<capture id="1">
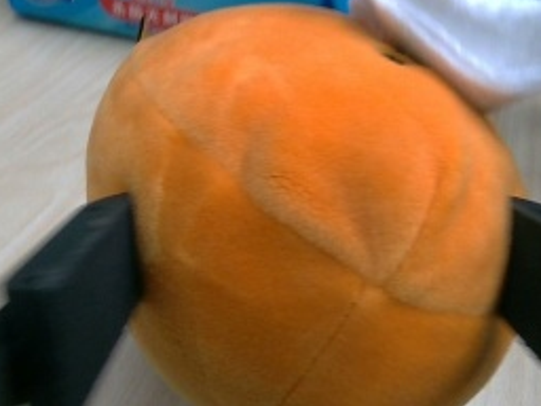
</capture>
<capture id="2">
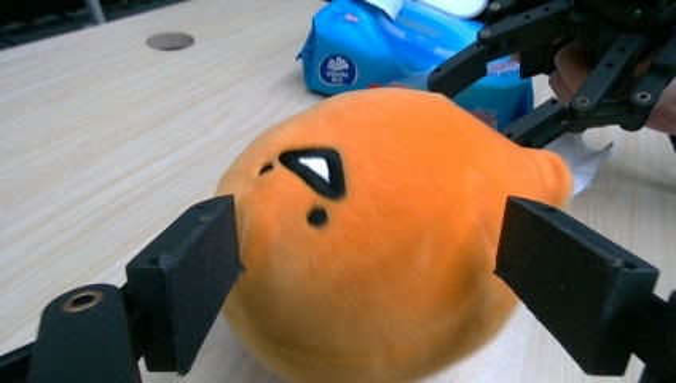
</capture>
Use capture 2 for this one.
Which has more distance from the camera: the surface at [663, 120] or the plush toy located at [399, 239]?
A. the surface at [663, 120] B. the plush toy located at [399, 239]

A.

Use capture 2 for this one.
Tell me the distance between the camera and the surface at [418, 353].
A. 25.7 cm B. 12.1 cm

B.

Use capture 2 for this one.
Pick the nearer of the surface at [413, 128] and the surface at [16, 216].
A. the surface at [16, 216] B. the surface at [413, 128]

B.

